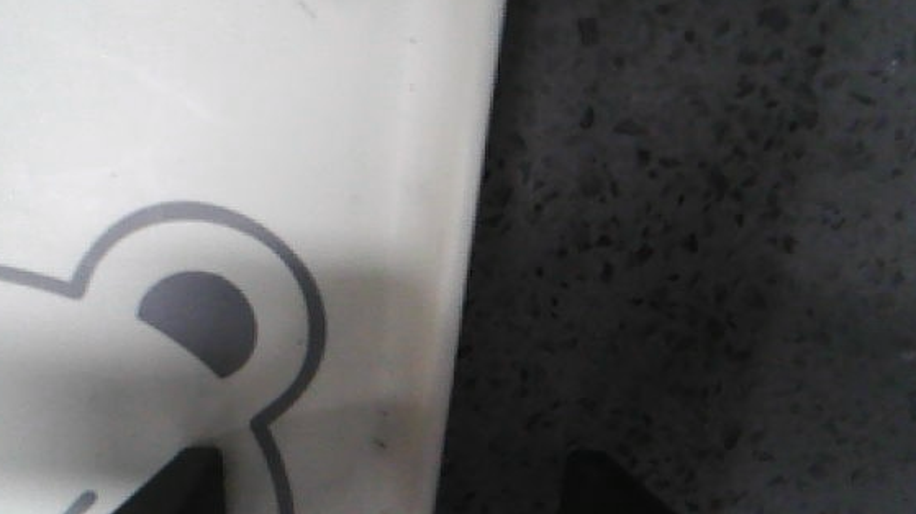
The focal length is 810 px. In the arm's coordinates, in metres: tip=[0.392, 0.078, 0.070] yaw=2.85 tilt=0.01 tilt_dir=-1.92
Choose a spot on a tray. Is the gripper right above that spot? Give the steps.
Tray: at (200, 85)
Spot straight below the gripper: (398, 483)
Offset right in the image ≈ -0.027 m
Offset up in the image ≈ 0.059 m
Image right, in the arm's axes = (cos(yaw), sin(yaw)) = (cos(2.85), sin(2.85)) = (-0.958, 0.287)
Image up, in the arm's axes = (-sin(yaw), cos(yaw)) = (-0.287, -0.958)
Move = offset right × image right + offset up × image up = -0.027 × (-0.958, 0.287) + 0.059 × (-0.287, -0.958) = (0.009, -0.064) m
Goal = tip + move = (0.392, 0.078) + (0.009, -0.064) = (0.401, 0.014) m
Distance to move = √(0.009² + (-0.064)²) = 0.065 m
Lined up (within 0.02 m)? 0.065 ≥ 0.02, so no
